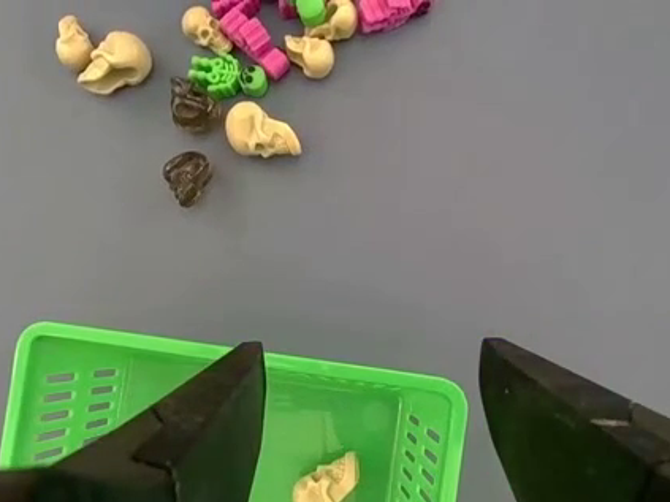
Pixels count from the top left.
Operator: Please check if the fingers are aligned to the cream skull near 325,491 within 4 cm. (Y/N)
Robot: N.
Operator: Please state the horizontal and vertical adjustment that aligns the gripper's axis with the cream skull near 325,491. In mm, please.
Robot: Move the gripper 9 mm to the left and 90 mm down.
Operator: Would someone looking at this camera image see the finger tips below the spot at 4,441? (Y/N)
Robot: N.
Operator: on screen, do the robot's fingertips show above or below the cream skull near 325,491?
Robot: In the camera image, the robot's fingertips are above the cream skull near 325,491.
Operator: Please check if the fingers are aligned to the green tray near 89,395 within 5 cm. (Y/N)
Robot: N.
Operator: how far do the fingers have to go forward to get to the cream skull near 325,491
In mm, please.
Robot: Around 62 mm to go.
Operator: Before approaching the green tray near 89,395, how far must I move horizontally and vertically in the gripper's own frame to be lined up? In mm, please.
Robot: In gripper coordinates, pointing the fingers straight at the green tray near 89,395 calls for a shift of 105 mm to the left and 59 mm down.
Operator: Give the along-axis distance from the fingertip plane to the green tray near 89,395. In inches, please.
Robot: Something like 3.2 in.
